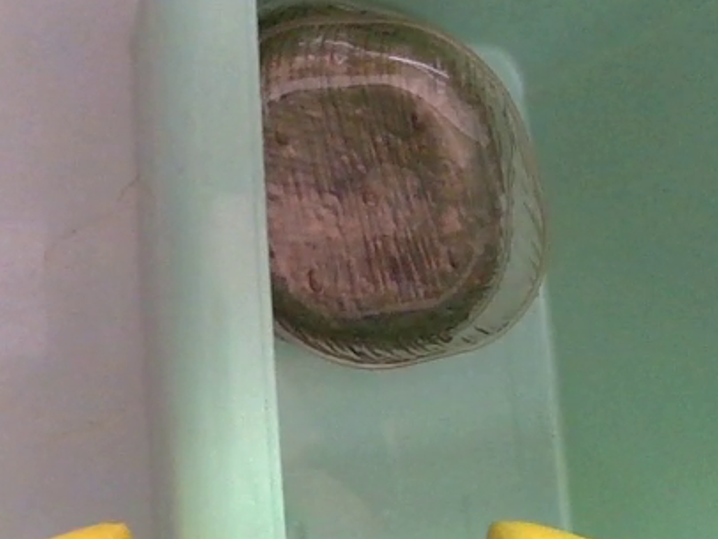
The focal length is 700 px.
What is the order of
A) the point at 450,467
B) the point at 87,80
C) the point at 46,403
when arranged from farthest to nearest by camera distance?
1. the point at 450,467
2. the point at 87,80
3. the point at 46,403

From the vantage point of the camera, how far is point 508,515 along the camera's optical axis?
0.332m

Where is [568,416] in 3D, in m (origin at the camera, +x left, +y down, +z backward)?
(-0.103, 0.073, -0.350)

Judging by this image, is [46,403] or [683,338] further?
[683,338]

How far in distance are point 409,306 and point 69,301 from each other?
0.136 m

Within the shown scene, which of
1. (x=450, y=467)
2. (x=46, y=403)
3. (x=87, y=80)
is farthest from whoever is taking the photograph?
(x=450, y=467)

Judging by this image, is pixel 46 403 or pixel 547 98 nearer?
pixel 46 403

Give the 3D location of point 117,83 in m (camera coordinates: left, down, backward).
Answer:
(0.099, -0.076, -0.279)

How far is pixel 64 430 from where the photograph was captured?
24.9cm

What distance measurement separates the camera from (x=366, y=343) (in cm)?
27.7

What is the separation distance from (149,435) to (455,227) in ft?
0.515

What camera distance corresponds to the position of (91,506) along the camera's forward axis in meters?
0.249

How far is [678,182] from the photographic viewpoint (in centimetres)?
28.0

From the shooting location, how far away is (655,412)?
305 millimetres

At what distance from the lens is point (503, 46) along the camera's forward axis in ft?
1.102

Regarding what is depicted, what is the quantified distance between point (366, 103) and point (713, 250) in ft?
0.488

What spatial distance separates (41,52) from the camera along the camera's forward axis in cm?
26.7

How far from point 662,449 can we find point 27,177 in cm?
28.3

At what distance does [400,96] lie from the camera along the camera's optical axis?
311 mm

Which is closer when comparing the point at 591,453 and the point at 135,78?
the point at 135,78

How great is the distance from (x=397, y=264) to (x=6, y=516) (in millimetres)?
180

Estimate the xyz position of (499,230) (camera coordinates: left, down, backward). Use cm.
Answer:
(-6.3, -1.7, -32.1)
